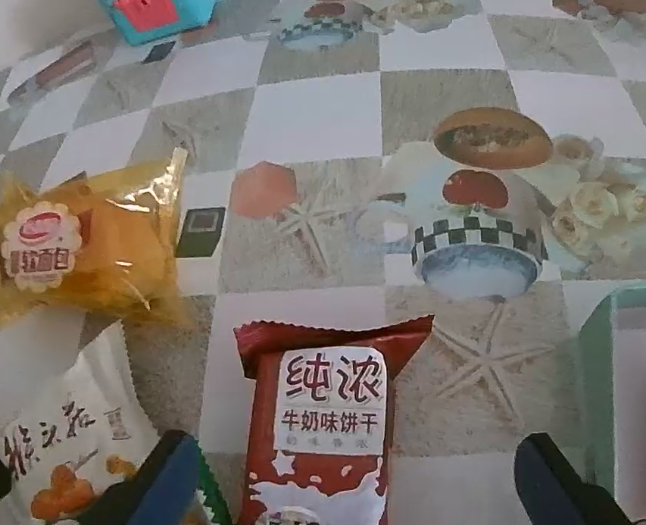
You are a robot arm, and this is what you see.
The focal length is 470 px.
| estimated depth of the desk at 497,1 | 0.253 meters |
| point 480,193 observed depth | 0.183 meters |
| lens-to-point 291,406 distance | 0.131 meters |
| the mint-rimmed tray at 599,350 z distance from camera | 0.122 meters |
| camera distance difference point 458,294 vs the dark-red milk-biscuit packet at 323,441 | 0.039 meters |
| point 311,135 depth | 0.215 meters |
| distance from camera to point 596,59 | 0.215 meters |
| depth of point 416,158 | 0.197 meters |
